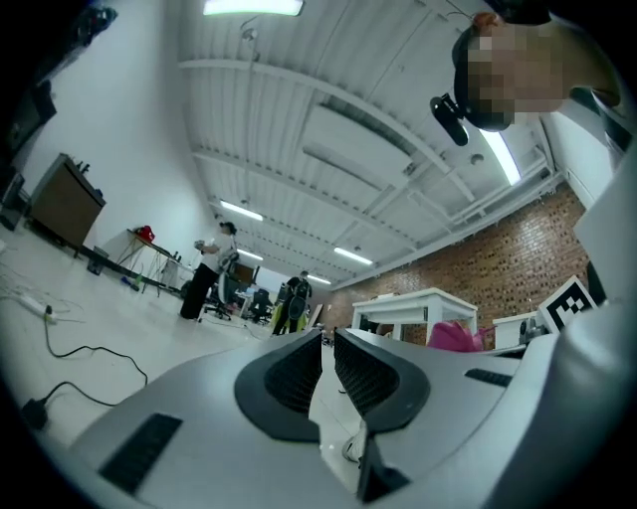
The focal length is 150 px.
By my estimate, pixel [421, 204] is 2.26 m from the camera.
In the comparison between pixel [376, 262] and pixel [188, 293], the closer to the camera is pixel [188, 293].
Measured point to point, pixel [421, 204] and pixel [321, 269] are 5.05 m apart.
The camera sees pixel [304, 116] at a depth of 1.72 m.
Of pixel [344, 200] and pixel [450, 187], the one farther from the camera is pixel [344, 200].
The distance of pixel [304, 116] from pixel [344, 200] is about 1.73 m.
